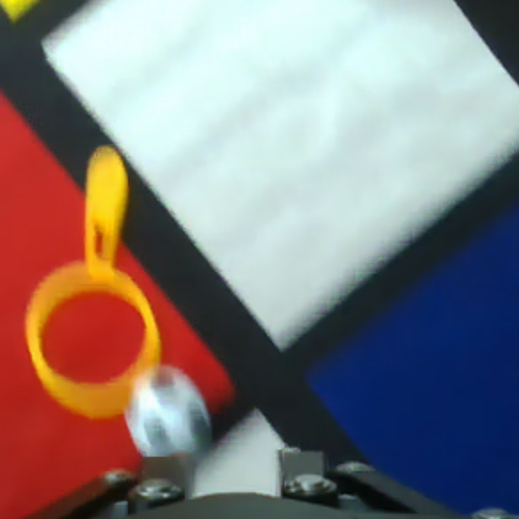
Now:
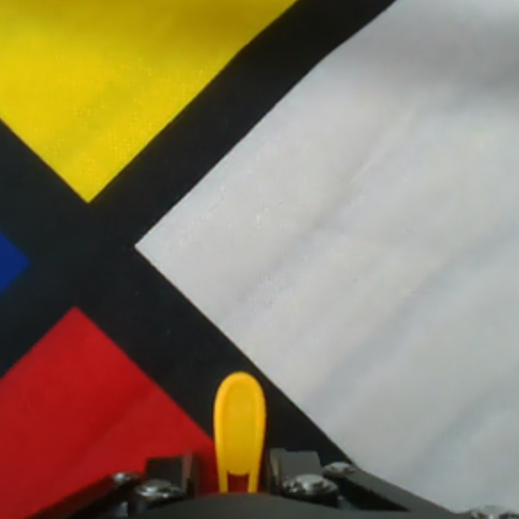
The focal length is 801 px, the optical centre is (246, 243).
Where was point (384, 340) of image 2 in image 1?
[218, 141]
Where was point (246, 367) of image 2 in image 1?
[117, 148]
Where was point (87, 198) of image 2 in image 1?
[13, 17]
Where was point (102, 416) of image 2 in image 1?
[11, 170]
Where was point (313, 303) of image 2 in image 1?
[170, 107]
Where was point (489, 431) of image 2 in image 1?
[285, 214]
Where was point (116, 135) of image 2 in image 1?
out of view
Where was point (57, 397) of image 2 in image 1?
out of view
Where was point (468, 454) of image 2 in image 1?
[268, 229]
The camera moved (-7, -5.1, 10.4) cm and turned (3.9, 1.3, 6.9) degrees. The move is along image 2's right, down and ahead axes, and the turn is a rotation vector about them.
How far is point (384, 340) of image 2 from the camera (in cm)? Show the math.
Same point in image 1: (218, 141)
Lens distortion: small
Without the rotation = (218, 141) rotated by (-3.9, -1.3, -6.9) degrees = (191, 201)
Disparity in x = 191 - 384 = -193 px
Pixels from centre = 191 - 246 = -55 px
Depth = (focal length × move right - pixels from centre × move ahead) / disparity = (801 × (-7) - (-55) × 10.4) / (-193) = (-5607 - (-572)) / (-193) = -5035 / (-193) = 26.1 cm
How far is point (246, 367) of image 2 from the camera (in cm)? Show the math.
Same point in image 1: (117, 148)
Lens distortion: small
Without the rotation = (117, 148) rotated by (-3.9, -1.3, -6.9) degrees = (92, 220)
Disparity in x = 92 - 246 = -154 px
Pixels from centre = 92 - 246 = -154 px
Depth = (focal length × move right - pixels from centre × move ahead) / disparity = (801 × (-7) - (-154) × 10.4) / (-154) = (-5607 - (-1601.6)) / (-154) = -4005.4 / (-154) = 26.0 cm
